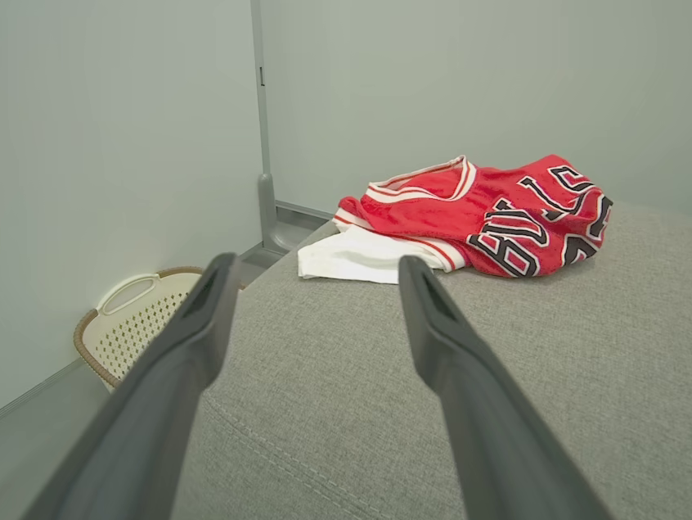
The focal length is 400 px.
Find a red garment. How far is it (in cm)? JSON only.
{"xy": [515, 220], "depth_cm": 32.6}
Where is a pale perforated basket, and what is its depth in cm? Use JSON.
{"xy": [115, 331], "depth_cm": 63.0}
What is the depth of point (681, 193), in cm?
68.5
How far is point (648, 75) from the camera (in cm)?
64.0
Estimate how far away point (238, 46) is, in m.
0.721
